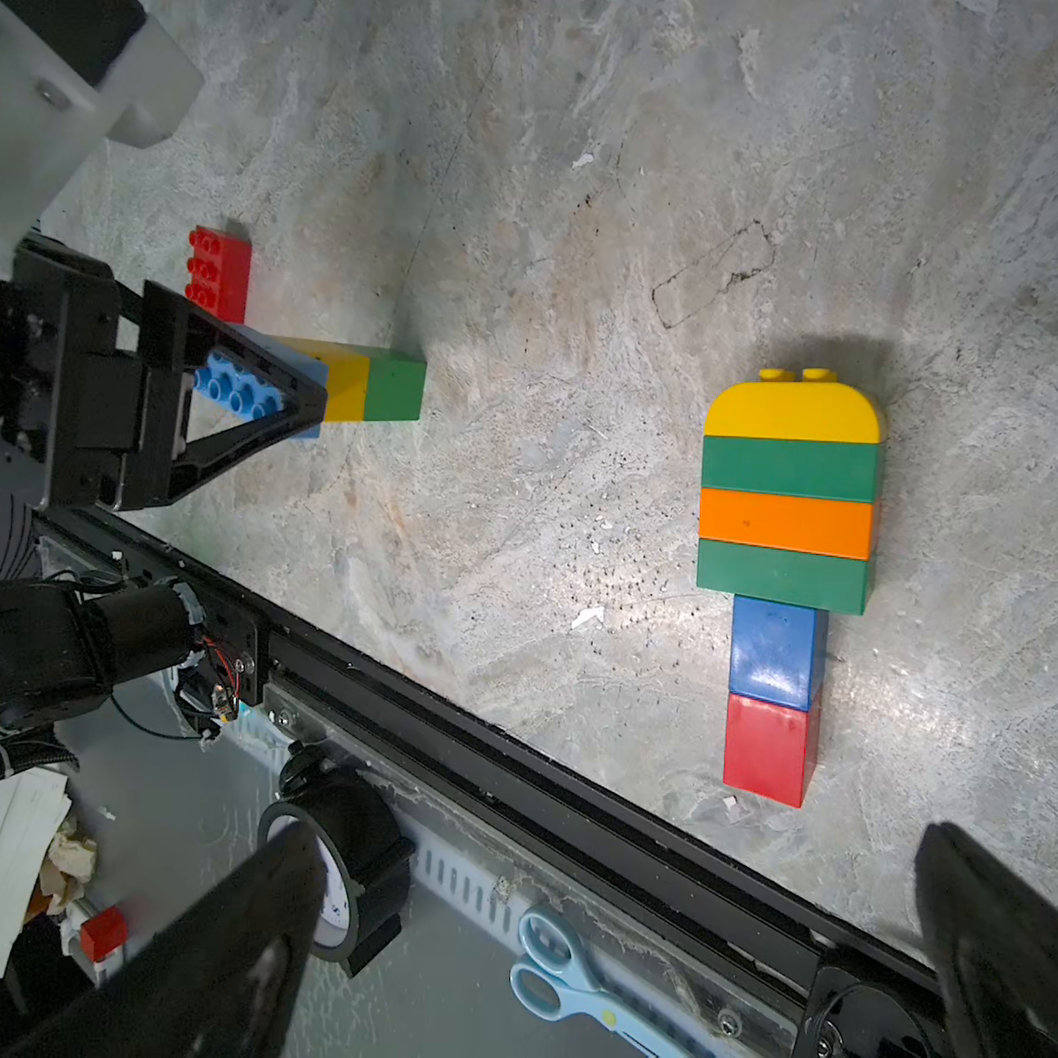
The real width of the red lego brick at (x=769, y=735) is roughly 4cm.
